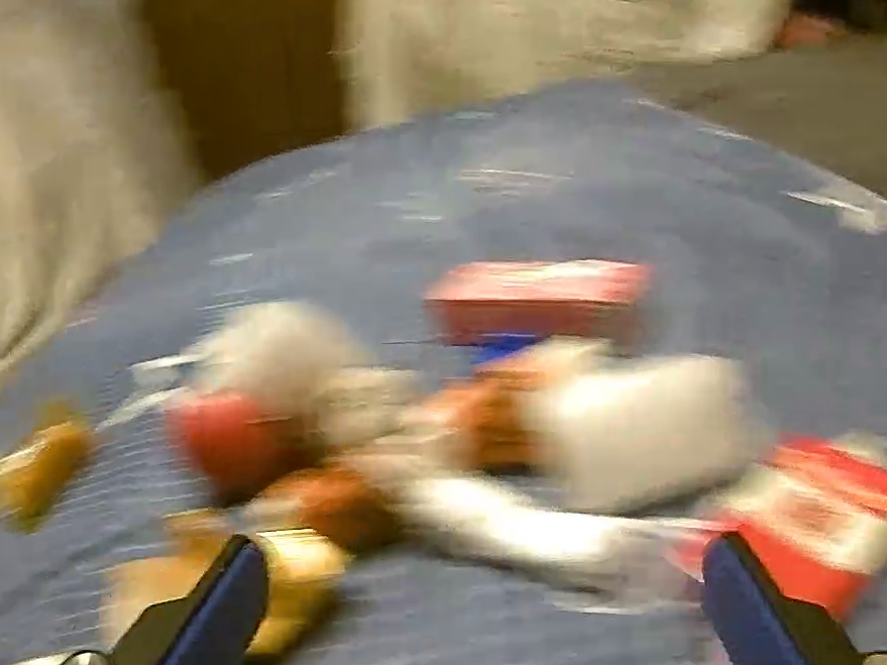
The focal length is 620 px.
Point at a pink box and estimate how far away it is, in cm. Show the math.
Position in the image: (483, 300)
Opposite edges: (427, 301), (639, 302)
Size in the image = √((639 − 427)² + (302 − 301)²) = 212 px
Physical size ≈ 13.4 cm
Depth = focal length × physical size / size in the image = 620 × 13.4 / 212 = 39.2 cm
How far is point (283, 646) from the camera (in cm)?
21.7
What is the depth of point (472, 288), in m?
0.390
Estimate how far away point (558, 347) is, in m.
0.268
